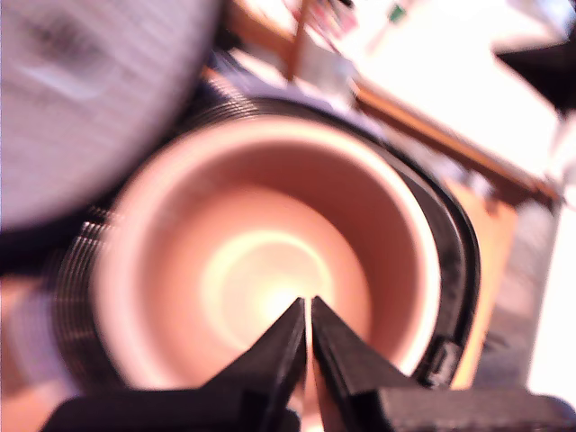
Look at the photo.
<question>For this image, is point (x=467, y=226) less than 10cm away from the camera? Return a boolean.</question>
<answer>false</answer>
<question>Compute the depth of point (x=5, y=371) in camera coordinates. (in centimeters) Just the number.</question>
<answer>29.0</answer>
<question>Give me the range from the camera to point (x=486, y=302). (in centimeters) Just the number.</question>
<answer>43.7</answer>
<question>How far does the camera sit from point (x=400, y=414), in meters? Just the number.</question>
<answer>0.053</answer>
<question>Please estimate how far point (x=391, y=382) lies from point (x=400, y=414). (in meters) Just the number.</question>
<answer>0.028</answer>
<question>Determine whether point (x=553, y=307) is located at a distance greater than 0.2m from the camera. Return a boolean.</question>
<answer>true</answer>
